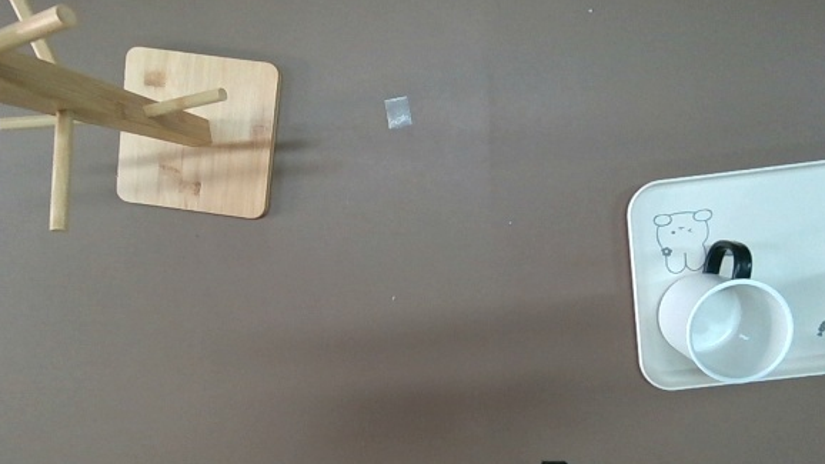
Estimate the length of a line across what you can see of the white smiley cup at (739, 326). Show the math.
Actual size ≈ 12.2 cm
Endpoints: (689, 276), (778, 365)
Apparent size = √((778 - 689)² + (365 - 276)²) = 126 px
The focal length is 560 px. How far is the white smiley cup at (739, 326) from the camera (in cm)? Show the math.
Depth = focal length · actual size / apparent size = 560 · 12.2 / 126 = 54.2 cm
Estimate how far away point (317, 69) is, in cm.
56.1
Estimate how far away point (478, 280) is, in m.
0.577
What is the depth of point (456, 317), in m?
0.582
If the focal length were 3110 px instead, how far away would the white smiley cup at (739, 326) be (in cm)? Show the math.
Depth = focal length · actual size / apparent size = 3110 · 12.2 / 126 = 301.1 cm
